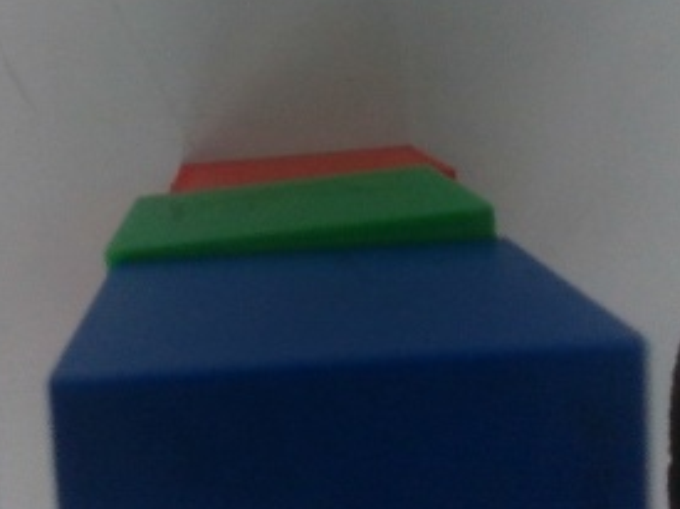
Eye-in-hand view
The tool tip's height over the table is 4.4 inches.
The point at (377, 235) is 2.3 inches above the table.
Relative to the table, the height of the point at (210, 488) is 4.5 inches.
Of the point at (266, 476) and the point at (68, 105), the point at (266, 476) is higher.
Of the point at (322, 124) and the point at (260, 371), the point at (322, 124) is lower.
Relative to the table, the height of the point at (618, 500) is 4.3 inches.
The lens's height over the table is 8.9 inches.
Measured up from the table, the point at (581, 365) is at 4.2 inches.
